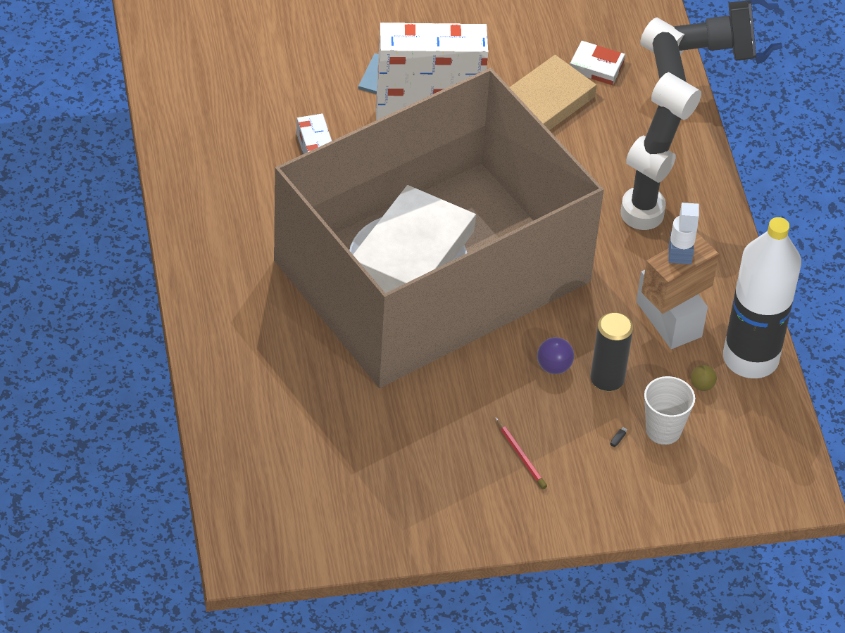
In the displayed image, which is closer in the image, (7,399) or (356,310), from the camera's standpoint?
(356,310)

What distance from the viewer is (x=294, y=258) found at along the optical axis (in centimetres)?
458.0

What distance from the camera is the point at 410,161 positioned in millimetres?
4683

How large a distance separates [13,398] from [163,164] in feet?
2.651

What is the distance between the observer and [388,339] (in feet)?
14.524

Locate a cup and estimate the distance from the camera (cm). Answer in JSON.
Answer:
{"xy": [667, 408], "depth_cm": 448.4}

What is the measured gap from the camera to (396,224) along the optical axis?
4.602m

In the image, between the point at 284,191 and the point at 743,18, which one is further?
the point at 743,18

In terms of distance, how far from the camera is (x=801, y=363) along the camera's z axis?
5538 mm

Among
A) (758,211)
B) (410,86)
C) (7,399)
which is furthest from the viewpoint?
(758,211)

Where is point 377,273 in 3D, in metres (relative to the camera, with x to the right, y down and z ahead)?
(-0.070, -0.065, 4.537)

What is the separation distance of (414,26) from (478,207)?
307 millimetres

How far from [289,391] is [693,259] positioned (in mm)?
646

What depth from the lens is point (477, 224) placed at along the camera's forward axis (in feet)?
15.499

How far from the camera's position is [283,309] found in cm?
459.9

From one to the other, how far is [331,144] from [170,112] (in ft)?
1.414

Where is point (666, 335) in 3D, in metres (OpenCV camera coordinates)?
(0.377, 0.029, 4.581)

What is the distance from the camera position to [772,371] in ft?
14.966
